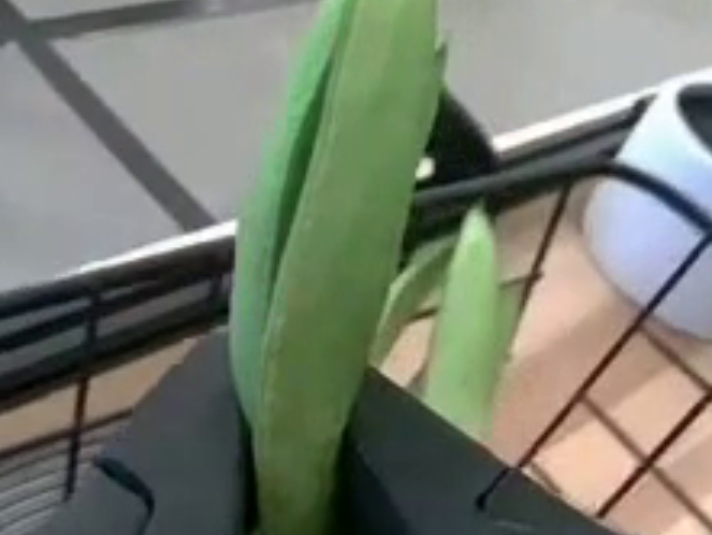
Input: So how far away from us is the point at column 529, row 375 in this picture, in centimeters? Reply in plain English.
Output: From the viewpoint of this photo, the point at column 529, row 375 is 40.5 cm away.
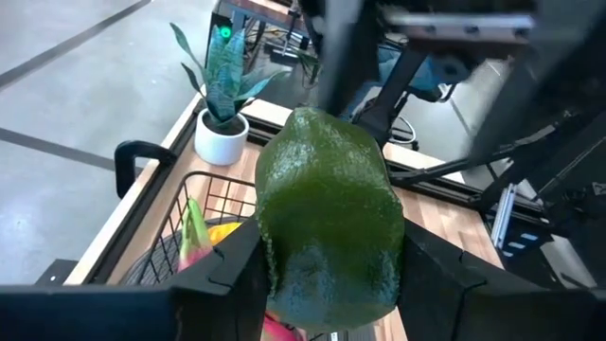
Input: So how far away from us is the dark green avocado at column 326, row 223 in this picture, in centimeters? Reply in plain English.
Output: From the viewpoint of this photo, the dark green avocado at column 326, row 223 is 8.3 cm away.
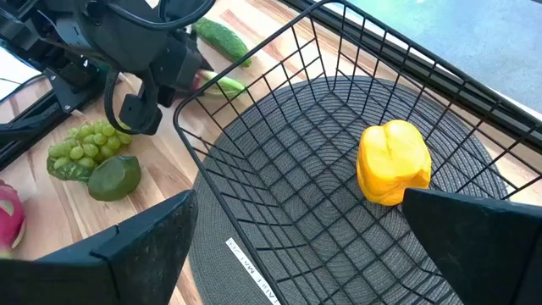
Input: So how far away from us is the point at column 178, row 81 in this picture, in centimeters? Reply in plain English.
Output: From the viewpoint of this photo, the point at column 178, row 81 is 30.7 cm away.
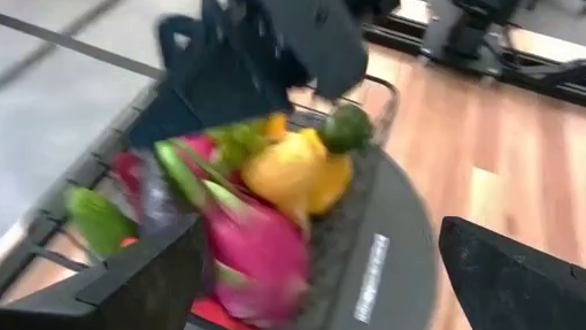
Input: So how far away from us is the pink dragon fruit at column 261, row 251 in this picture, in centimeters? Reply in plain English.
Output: From the viewpoint of this photo, the pink dragon fruit at column 261, row 251 is 28.5 cm away.
